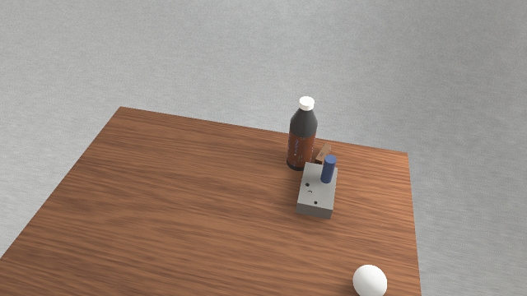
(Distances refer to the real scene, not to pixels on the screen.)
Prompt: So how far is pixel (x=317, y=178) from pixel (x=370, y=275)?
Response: 23.5 cm.

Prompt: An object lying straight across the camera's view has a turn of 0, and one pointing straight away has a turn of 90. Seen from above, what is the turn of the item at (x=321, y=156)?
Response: 61 degrees.

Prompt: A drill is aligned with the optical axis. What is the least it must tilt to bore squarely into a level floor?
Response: 43 degrees.

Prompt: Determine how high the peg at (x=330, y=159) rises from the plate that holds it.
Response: 6.8 cm.

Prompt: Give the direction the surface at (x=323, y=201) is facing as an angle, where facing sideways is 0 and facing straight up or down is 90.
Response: 90 degrees.

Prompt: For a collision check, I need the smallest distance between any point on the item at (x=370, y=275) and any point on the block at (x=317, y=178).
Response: 12.3 cm.

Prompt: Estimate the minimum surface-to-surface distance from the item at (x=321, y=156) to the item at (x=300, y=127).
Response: 0.9 cm.

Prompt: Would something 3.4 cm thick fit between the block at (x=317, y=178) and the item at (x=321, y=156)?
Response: No.

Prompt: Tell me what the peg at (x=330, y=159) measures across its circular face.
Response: 2.4 cm.

